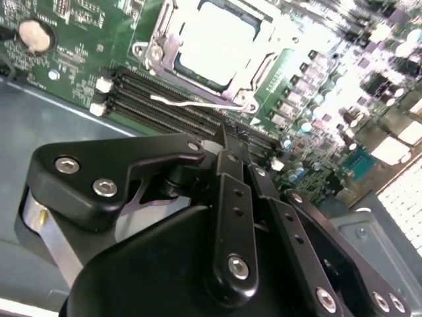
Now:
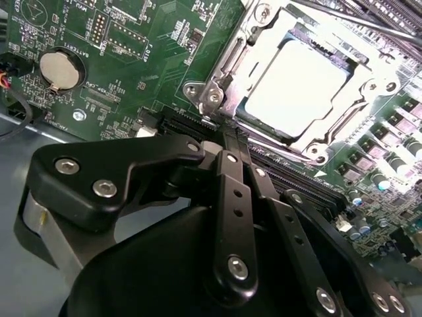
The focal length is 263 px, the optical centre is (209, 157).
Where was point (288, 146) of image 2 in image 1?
[221, 95]
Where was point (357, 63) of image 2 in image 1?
[261, 20]
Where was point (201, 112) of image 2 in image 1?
[147, 67]
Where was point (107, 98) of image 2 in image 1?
[74, 59]
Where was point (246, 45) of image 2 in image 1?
[173, 9]
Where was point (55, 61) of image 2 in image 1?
[30, 28]
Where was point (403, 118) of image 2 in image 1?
[308, 66]
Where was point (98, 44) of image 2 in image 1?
[63, 15]
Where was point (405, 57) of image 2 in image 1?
[301, 15]
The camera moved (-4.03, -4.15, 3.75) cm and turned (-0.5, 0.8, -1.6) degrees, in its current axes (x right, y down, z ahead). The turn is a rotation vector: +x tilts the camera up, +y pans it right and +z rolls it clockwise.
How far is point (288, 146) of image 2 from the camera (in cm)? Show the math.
In image 1: (221, 95)
Lens distortion: small
Without the rotation = (221, 95) rotated by (0.5, -0.8, 1.6) degrees = (219, 93)
Disparity in x = 219 − 288 = -69 px
Pixels from centre = 219 − 209 = 10 px
Depth = (focal length × move right − pixels from centre × move ahead) ÷ disparity = (263 × (-4.03) − 10 × 3.75) ÷ (-69) = (-1059.89 − 37.5) ÷ (-69) = -1097.39 ÷ (-69) = 15.9 cm
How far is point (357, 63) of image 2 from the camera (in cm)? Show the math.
In image 1: (261, 20)
Lens distortion: small
Without the rotation = (261, 20) rotated by (0.5, -0.8, 1.6) degrees = (261, 19)
Disparity in x = 261 − 357 = -96 px
Pixels from centre = 261 − 209 = 52 px
Depth = (focal length × move right − pixels from centre × move ahead) ÷ disparity = (263 × (-4.03) − 52 × 3.75) ÷ (-96) = (-1059.89 − 195) ÷ (-96) = -1254.89 ÷ (-96) = 13.1 cm
